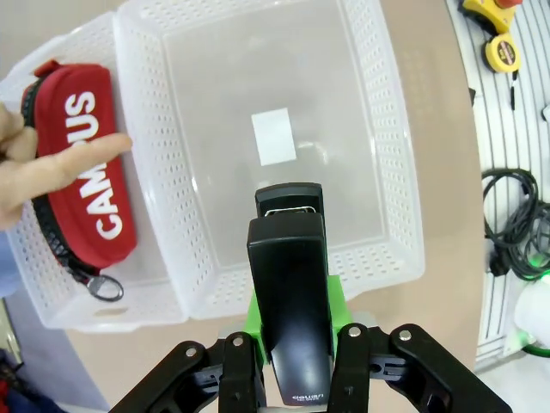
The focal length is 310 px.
The depth of the yellow tape measure at 503,53 exceeds that of the black stapler at 288,292 by 9in.
Measured in 3D, the distance from the black stapler at 288,292 to the yellow tape measure at 503,53 is 19in.
The spot at 247,142 has a depth from the camera of 12in.
The scene depth at the spot at 177,261 is 10in.
The spot at 494,120 has a depth from the camera of 16in.
The estimated depth of the spot at 319,52 from the camera is 11in.
In the comparison between the spot at 346,231 and the spot at 523,89, the closer to the camera is the spot at 346,231.
The spot at 381,135 is at a depth of 11in.
